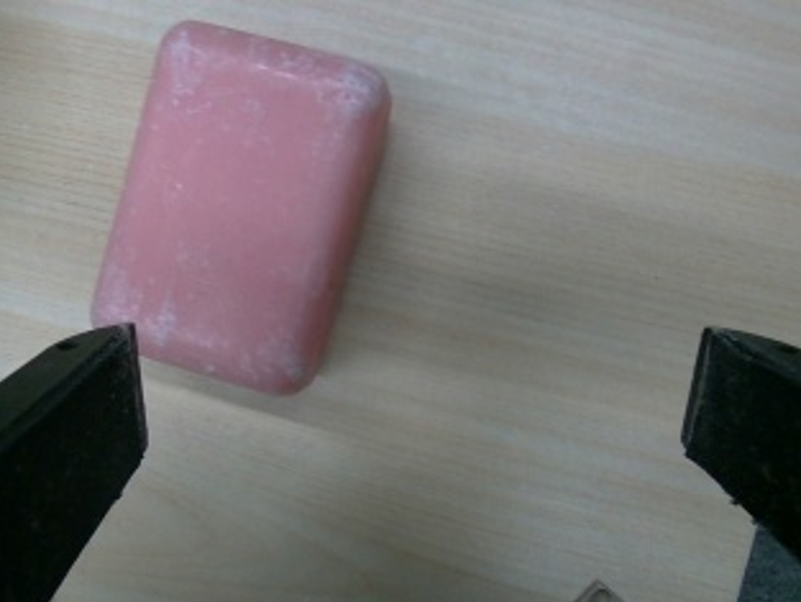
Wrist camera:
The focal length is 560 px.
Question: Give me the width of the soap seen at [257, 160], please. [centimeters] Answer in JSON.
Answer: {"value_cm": 5.3}

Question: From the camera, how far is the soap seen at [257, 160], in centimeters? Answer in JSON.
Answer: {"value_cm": 12.0}

